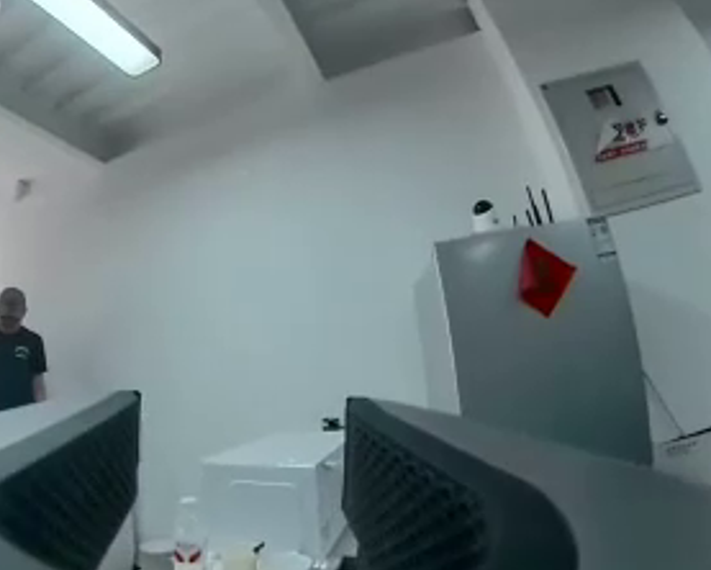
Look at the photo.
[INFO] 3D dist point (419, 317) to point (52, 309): 7.6 feet
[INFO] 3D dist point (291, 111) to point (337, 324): 3.7 feet
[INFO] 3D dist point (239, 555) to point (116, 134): 8.6 feet
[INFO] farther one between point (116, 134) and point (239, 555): point (116, 134)
